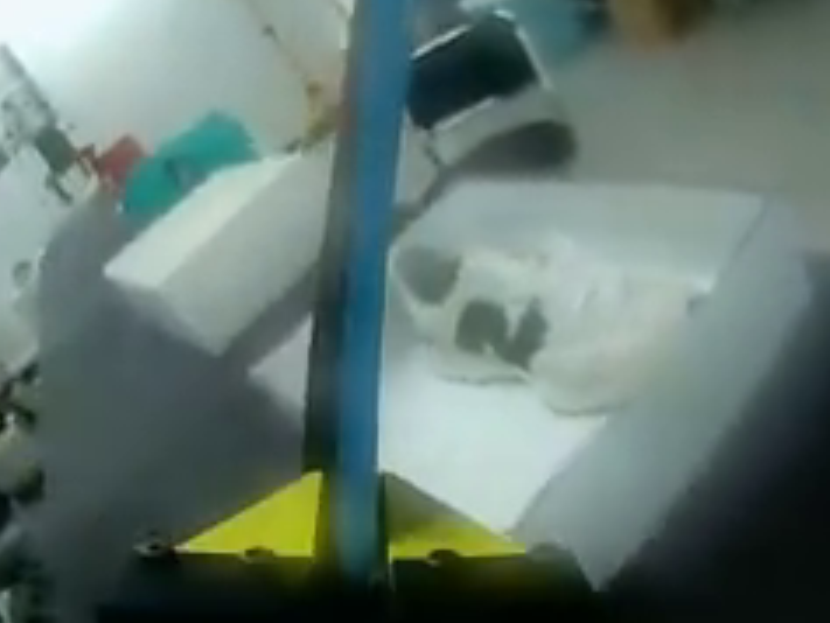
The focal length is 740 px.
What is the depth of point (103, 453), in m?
0.96
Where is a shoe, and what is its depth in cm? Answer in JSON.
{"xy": [576, 323], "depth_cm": 50.0}
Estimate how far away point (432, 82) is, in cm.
166.1
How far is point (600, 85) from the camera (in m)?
3.08
